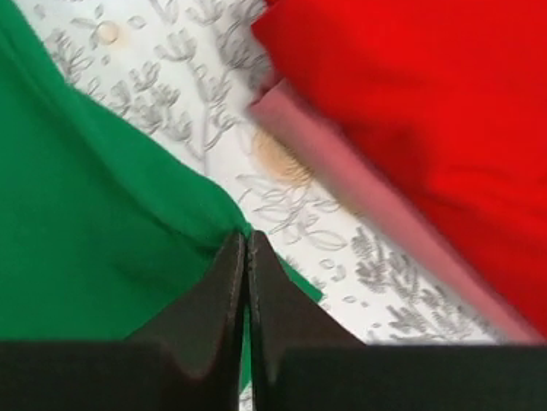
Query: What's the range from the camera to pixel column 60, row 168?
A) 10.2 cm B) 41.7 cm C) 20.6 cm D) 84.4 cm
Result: C
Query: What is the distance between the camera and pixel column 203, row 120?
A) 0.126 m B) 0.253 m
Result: B
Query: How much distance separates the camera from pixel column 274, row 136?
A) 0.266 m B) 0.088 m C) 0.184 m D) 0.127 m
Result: A
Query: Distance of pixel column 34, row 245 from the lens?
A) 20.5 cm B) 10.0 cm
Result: A
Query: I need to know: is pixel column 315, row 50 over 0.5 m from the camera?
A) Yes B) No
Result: B
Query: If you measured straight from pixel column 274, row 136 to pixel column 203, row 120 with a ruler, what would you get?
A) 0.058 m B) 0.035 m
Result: B
